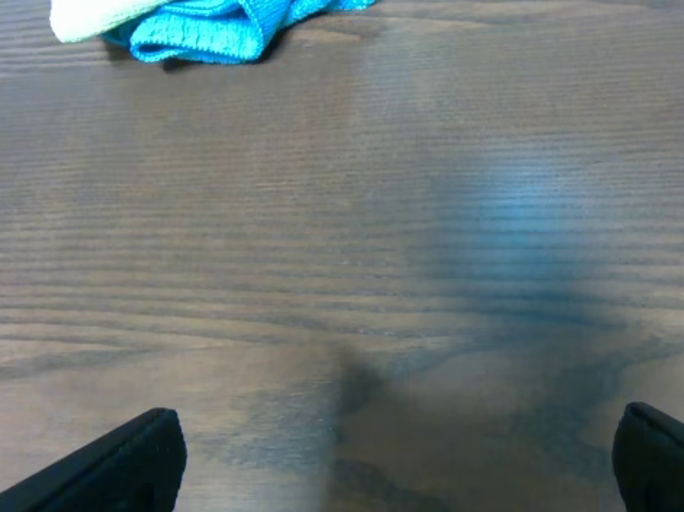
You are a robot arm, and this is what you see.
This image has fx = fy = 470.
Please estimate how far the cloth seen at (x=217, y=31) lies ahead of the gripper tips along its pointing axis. I'd say 21.4 centimetres.
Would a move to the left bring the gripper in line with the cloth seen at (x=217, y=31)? yes
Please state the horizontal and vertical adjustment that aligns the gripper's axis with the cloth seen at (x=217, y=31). It's 9.4 centimetres to the left and 7.3 centimetres up in the gripper's frame.
